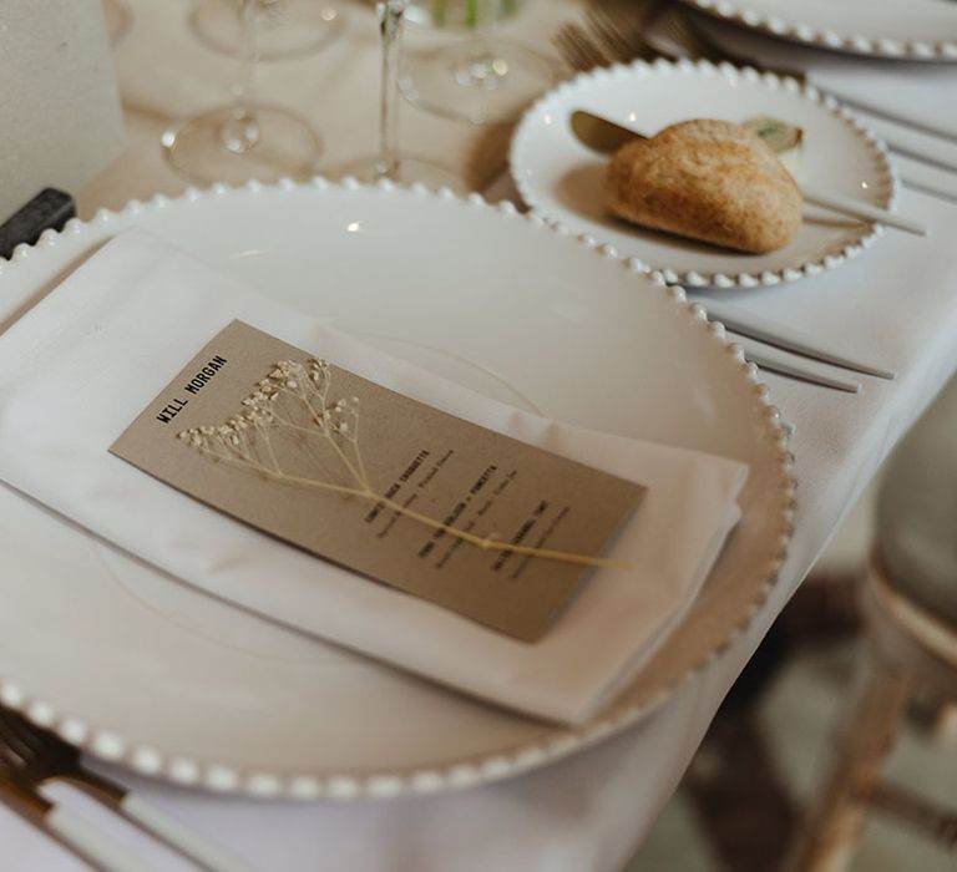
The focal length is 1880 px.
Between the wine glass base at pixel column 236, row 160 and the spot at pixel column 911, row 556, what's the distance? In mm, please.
378 mm
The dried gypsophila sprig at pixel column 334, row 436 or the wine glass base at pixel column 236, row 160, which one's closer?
The dried gypsophila sprig
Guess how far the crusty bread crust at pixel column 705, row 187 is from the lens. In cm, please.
79.8 cm
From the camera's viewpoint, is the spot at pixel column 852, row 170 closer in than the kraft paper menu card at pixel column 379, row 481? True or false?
False
